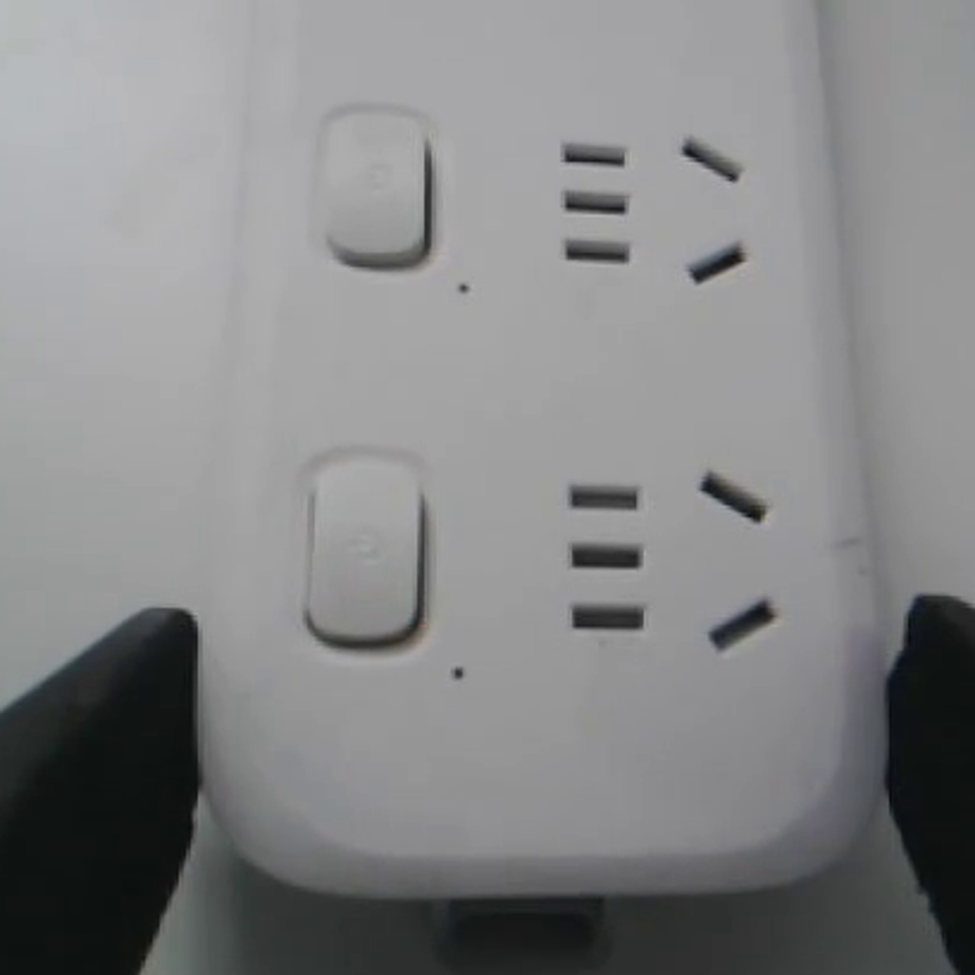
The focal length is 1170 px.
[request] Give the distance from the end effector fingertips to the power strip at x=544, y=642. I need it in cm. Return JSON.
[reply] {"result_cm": 1.0}
